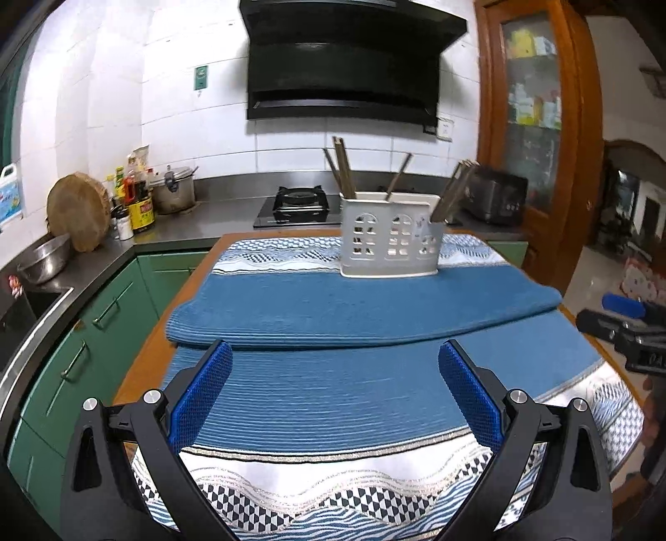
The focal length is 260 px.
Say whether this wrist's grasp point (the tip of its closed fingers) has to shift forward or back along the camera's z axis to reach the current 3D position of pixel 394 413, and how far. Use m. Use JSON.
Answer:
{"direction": "forward", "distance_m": 0.104}

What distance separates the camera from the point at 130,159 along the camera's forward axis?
0.674m

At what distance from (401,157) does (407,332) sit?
1.089 meters

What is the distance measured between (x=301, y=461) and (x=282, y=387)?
94 millimetres

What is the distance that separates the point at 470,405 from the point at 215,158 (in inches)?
51.57

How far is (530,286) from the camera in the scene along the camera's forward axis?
0.421 m

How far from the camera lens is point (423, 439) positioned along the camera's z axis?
203mm

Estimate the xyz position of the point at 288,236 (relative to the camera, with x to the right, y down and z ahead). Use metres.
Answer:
(-0.125, -0.085, 0.673)

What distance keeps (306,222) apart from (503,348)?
0.676m

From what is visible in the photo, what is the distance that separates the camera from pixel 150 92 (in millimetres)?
812

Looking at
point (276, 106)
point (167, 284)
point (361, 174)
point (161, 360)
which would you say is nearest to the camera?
point (161, 360)

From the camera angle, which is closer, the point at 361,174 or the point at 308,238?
the point at 308,238

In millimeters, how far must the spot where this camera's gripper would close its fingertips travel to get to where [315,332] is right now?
203

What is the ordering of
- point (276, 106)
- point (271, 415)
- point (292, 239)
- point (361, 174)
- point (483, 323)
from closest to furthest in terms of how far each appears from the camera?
1. point (271, 415)
2. point (483, 323)
3. point (292, 239)
4. point (276, 106)
5. point (361, 174)

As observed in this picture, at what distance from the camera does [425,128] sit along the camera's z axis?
111.0 centimetres

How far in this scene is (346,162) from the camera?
1.201 feet

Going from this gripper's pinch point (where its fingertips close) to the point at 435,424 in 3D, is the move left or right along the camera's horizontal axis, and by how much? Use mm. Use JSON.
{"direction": "right", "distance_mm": 103}

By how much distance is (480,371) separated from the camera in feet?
0.264

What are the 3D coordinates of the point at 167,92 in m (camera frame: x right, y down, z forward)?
(-0.841, -0.882, 0.839)

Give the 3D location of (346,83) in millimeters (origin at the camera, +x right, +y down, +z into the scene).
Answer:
(47, -805, 906)

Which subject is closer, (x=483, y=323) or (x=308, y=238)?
(x=483, y=323)

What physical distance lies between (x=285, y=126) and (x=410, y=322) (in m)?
1.065

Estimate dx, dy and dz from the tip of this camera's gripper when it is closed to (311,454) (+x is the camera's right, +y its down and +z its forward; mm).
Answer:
(-22, 137, 62)

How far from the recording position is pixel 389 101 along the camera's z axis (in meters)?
0.993

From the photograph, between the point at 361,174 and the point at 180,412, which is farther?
the point at 361,174

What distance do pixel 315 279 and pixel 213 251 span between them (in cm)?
30.7

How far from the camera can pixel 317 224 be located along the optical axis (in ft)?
2.631
